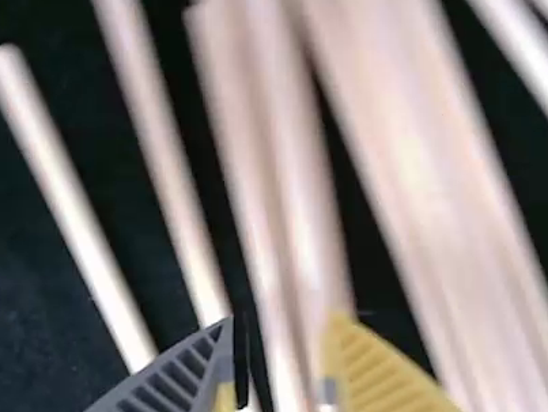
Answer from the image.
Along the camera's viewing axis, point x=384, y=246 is one hundred forty-nine millimetres out.
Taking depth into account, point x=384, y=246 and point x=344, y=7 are fifty-six millimetres apart.
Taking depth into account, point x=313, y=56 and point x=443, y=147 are thirty-seven millimetres apart.
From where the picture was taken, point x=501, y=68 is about one hundred forty millimetres away.
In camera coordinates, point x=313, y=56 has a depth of one hundred forty-seven millimetres.
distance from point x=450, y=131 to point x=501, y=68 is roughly seventeen millimetres
